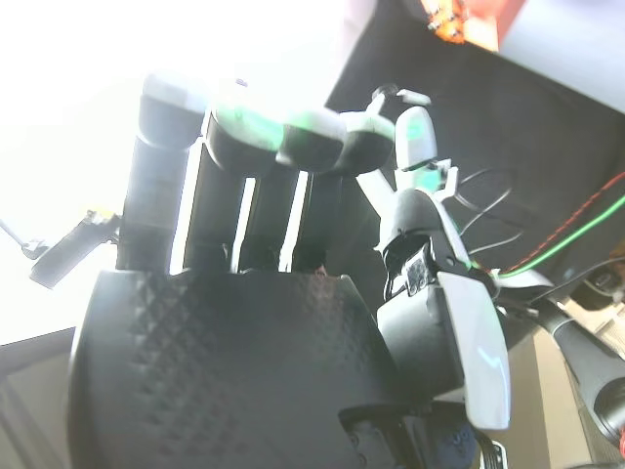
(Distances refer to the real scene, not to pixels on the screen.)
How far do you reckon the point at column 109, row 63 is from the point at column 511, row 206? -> 84.8 cm.
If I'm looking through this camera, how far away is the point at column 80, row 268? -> 30.7 cm.
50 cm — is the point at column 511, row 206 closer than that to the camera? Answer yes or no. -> No.
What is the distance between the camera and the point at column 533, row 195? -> 74.0 cm.
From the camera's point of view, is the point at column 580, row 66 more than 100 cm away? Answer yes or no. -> No.
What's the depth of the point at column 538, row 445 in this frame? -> 188.3 cm.
